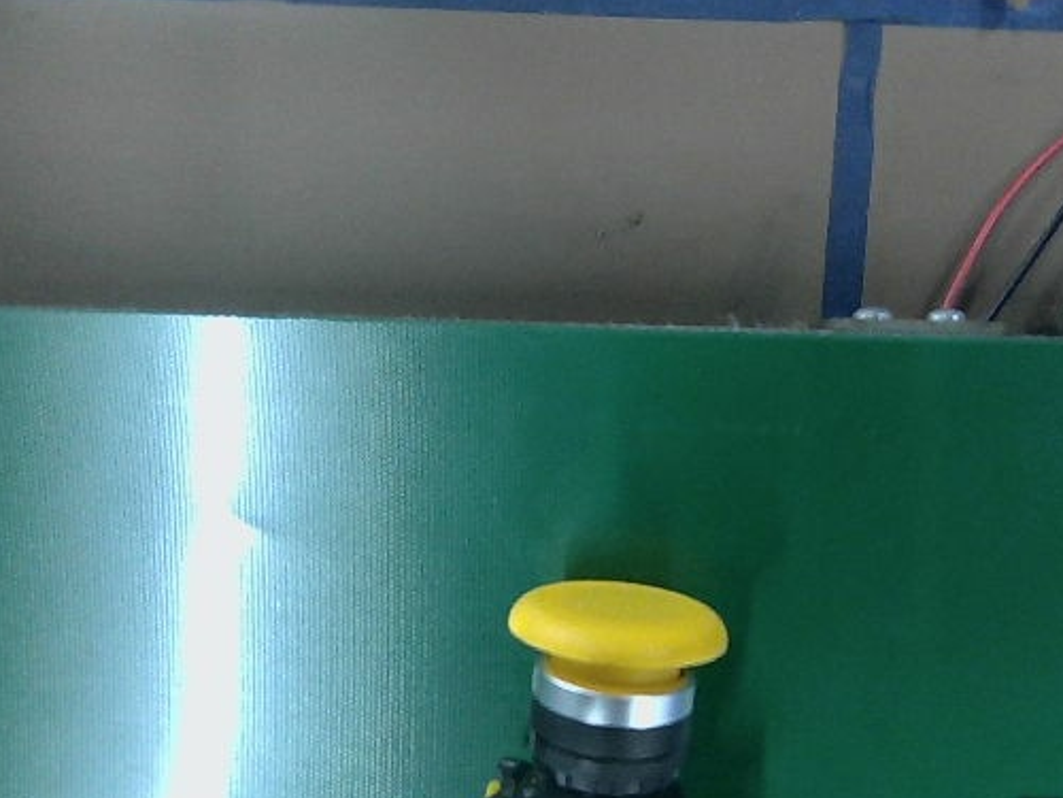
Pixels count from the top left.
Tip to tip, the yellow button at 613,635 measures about 39mm.
